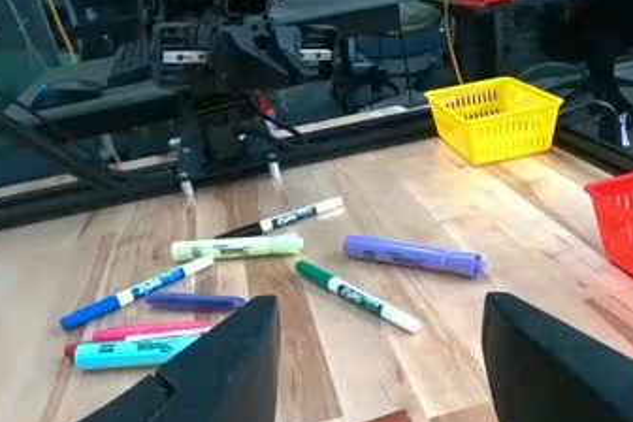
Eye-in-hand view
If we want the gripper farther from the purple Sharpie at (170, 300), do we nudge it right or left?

right

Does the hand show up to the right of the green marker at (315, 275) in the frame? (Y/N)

Y

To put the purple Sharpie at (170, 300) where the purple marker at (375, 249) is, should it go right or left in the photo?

right

